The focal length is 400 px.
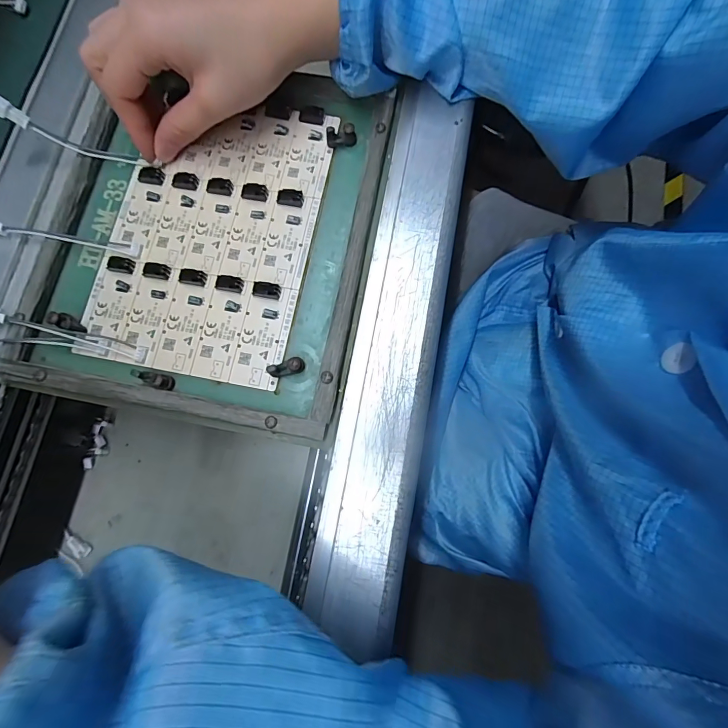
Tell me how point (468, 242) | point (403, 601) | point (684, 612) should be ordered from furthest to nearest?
point (403, 601)
point (468, 242)
point (684, 612)

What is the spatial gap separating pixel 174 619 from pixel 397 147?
282 millimetres

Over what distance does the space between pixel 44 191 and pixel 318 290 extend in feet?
0.644

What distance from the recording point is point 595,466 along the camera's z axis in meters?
0.262

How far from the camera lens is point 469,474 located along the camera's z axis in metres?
0.408

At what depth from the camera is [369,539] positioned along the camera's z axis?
0.696 feet

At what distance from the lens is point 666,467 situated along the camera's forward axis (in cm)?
23.3

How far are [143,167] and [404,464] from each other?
10.17 inches

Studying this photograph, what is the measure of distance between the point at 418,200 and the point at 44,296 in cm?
24.1

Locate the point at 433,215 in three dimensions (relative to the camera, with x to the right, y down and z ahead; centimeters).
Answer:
(4.3, -9.3, 24.7)

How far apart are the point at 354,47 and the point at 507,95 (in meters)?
0.101

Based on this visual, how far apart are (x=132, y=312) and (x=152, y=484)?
15.8cm

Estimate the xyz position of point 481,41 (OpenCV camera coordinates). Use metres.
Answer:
(0.068, -0.187, 0.226)

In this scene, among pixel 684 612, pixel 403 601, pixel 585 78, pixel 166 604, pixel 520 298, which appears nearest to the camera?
pixel 166 604

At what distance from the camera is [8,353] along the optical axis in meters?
0.234

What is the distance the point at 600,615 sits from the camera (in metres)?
0.207

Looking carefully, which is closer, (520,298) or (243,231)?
(243,231)

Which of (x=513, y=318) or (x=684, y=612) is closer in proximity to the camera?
(x=684, y=612)

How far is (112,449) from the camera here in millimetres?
333

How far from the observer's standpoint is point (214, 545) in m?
0.321

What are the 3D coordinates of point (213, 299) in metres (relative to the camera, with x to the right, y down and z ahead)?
(-0.095, -0.041, 0.248)

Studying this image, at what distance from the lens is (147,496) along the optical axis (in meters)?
0.328
